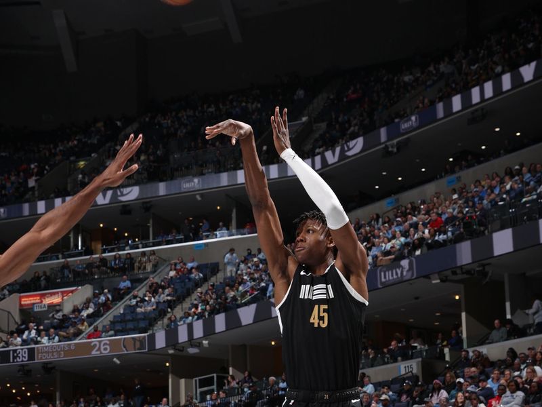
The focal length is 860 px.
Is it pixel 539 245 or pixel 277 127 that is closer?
pixel 277 127

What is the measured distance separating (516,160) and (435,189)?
4002 mm

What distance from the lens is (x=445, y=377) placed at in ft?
66.5

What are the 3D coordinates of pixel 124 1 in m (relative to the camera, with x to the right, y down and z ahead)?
(-8.21, -11.33, 48.44)

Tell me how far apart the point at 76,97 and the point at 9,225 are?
1213 centimetres

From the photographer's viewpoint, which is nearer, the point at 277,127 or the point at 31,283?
the point at 277,127

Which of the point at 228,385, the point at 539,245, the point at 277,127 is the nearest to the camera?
the point at 277,127

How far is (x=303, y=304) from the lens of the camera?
525cm

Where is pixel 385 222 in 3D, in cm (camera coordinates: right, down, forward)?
(406, 66, 3062)

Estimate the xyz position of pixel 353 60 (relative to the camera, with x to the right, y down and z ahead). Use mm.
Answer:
(4652, -8059, 48688)

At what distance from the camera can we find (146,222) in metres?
46.1

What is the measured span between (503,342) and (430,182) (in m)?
11.9

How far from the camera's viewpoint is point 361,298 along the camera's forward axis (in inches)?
207

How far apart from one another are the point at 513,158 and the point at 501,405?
1540 cm

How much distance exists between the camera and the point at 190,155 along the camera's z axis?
140ft

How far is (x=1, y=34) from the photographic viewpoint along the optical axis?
52.0 meters

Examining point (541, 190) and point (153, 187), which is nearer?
point (541, 190)

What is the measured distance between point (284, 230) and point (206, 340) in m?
12.9

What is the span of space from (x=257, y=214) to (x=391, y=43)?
4333cm

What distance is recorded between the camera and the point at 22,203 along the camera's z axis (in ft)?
142

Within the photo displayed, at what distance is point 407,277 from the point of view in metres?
25.2

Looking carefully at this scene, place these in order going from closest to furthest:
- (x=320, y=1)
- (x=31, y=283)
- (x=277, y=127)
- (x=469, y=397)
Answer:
(x=277, y=127), (x=469, y=397), (x=31, y=283), (x=320, y=1)

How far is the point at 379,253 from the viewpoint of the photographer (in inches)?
1047
